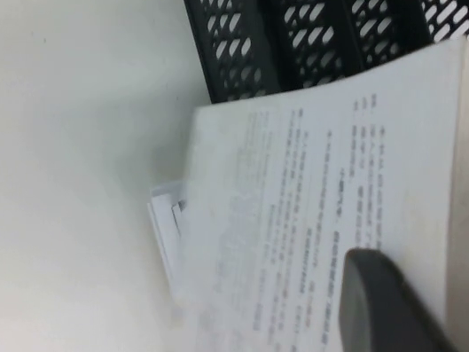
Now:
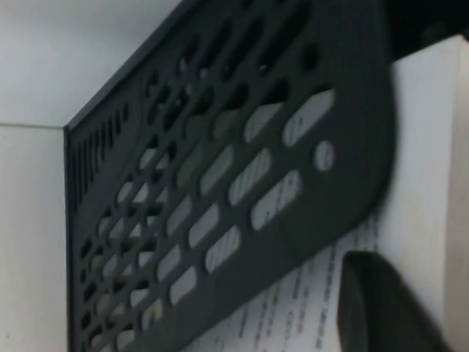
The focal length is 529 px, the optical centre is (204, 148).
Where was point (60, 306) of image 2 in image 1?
[183, 9]
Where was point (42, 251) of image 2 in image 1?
out of view
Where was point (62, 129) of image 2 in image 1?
out of view
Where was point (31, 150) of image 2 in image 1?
out of view
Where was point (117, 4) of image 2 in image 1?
out of view
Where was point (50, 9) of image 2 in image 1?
out of view
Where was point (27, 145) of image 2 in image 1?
out of view
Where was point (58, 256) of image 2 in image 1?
out of view
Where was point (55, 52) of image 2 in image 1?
out of view
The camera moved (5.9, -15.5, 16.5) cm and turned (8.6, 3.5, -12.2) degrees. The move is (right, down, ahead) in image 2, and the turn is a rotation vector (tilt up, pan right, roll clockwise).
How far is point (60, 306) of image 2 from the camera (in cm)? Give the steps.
In image 1: (183, 9)
Lens distortion: small
Corrected for the turn = (183, 9) rotated by (-8.6, -3.5, 12.2) degrees = (173, 86)
Disparity in y = 86 − 306 = -220 px
Pixels from centre = 86 − 148 = -62 px
Depth = (focal length × move down − pixels from centre × move ahead) / disparity = (529 × (-15.5) − (-62) × 16.5) / (-220) = (-8199.5 − (-1023)) / (-220) = -7176.5 / (-220) = 32.6 cm
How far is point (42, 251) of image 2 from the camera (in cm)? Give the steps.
In image 1: out of view, so can't triangulate
Estimated depth ≈ 33.3 cm
